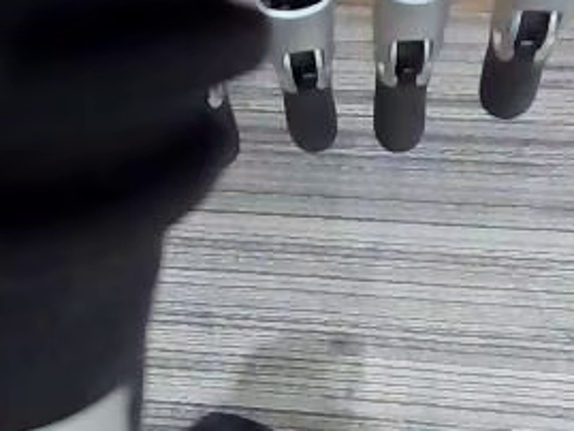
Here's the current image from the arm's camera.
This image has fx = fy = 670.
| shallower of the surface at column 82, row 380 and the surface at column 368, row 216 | the surface at column 82, row 380 |
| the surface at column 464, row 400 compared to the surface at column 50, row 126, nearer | the surface at column 50, row 126 |
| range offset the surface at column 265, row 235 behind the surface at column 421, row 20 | 19.6 inches |
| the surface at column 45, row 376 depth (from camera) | 2.8 inches |
